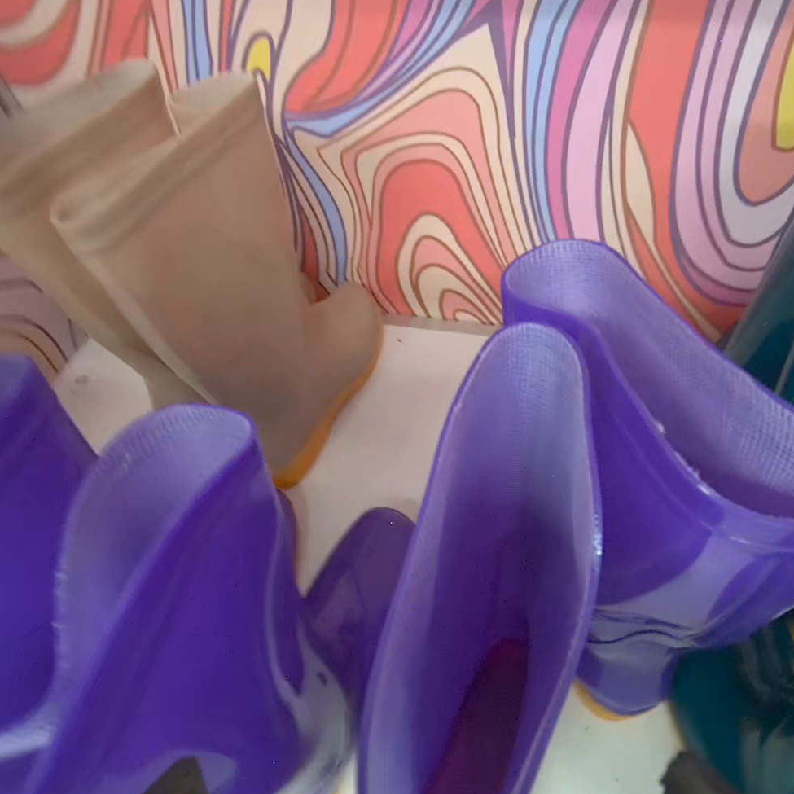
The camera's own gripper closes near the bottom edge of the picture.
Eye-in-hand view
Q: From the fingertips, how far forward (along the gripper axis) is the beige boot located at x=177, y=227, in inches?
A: About 11.3 inches, forward only.
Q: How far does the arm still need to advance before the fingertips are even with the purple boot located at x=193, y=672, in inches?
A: Looks like 3.1 inches.
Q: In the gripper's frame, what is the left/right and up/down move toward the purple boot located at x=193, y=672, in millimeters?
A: Go 87 millimeters left and 54 millimeters down.
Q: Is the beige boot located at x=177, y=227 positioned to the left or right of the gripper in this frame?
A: Going by the photo, left.
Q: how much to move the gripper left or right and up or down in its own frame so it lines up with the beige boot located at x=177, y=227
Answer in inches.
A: It's 6.2 inches left and 2.5 inches up in the gripper's frame.
